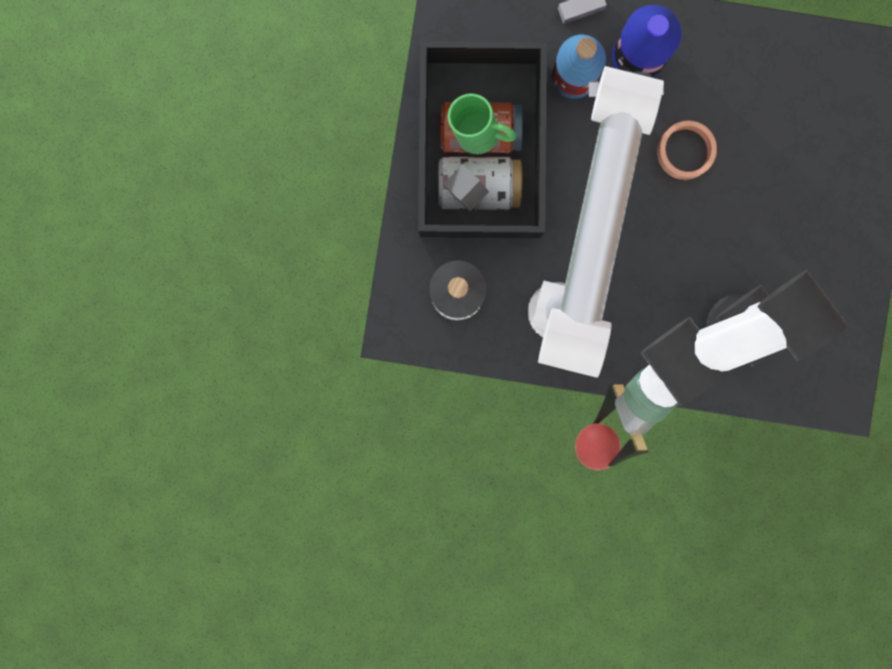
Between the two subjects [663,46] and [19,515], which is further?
[19,515]

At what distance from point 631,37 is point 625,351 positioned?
1.781 ft

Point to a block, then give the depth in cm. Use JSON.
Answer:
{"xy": [580, 8], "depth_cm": 318.6}

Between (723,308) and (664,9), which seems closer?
(664,9)

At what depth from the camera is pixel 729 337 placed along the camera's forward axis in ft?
8.98

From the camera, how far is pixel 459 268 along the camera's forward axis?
2.97m

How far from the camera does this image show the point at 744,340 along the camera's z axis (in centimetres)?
273.0

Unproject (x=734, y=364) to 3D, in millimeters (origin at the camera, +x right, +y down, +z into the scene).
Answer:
(411, 43, 2755)

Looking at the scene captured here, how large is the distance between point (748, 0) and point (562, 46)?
1.01 meters

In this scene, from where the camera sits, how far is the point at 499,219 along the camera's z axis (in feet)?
10.57

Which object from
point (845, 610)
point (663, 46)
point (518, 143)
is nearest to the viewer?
point (663, 46)

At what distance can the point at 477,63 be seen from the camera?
3.23 m

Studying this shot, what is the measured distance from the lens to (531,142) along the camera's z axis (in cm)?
322.3

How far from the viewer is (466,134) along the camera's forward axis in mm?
3132

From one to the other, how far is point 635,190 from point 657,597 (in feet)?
3.40

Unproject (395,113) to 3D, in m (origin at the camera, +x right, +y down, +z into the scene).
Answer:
(-0.102, -0.447, 3.918)

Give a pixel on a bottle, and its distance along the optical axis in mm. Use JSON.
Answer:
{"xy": [578, 66], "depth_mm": 2998}

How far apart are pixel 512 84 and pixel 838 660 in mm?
1442

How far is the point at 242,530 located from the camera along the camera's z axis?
391.1 centimetres
